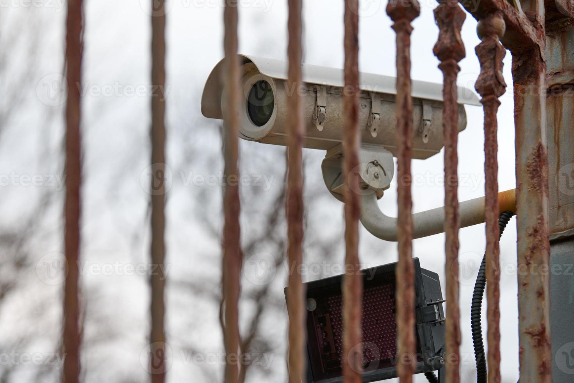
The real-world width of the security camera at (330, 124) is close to 0.17 m.
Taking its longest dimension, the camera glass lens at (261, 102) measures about 0.06 m.
